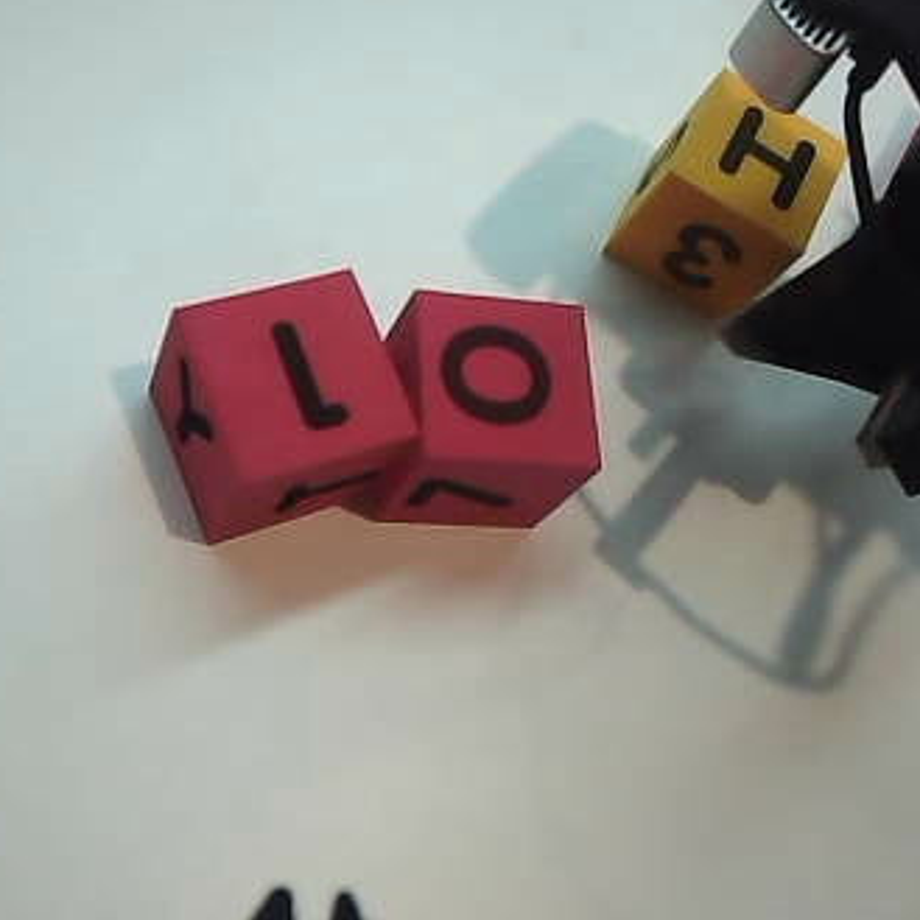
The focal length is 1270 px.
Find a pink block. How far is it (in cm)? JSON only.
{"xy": [275, 390], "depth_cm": 31.8}
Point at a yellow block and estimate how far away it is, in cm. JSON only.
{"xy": [728, 199], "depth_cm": 39.1}
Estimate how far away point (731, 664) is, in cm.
38.5
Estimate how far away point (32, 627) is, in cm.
32.7
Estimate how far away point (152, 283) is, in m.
0.376
